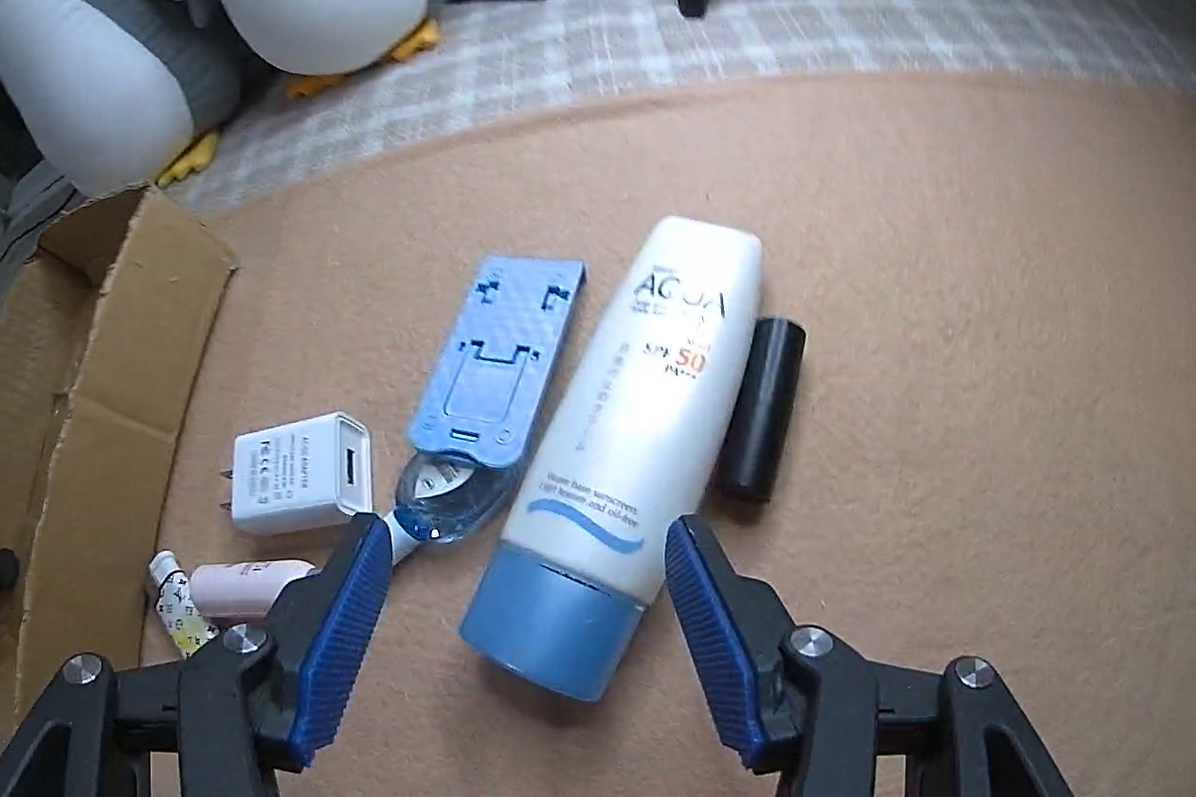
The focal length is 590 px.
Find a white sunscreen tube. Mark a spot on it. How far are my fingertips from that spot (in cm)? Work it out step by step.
Where the fingertips would meet: at (531, 536), depth ≈ 12.9 cm
White sunscreen tube: at (617, 418), depth ≈ 15.0 cm
Ahead = object depth − fingertip depth = 15.0 − 12.9 = 2.1 cm
Right of the fingertips ≈ 2.2 cm
Down from the fingertips ≈ -2.5 cm
Total distance = √(ahead² + right² + down²) = √(2.1² + 2.2² + (-2.5)²) = 3.9 cm
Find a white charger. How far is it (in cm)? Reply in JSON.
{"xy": [305, 475], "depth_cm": 18.0}
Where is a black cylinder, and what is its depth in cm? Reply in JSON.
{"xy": [759, 418], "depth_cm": 15.1}
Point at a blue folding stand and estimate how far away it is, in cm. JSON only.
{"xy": [495, 361], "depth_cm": 18.2}
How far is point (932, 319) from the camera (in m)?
0.157
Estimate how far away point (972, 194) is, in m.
0.166
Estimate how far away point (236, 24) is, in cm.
26.7
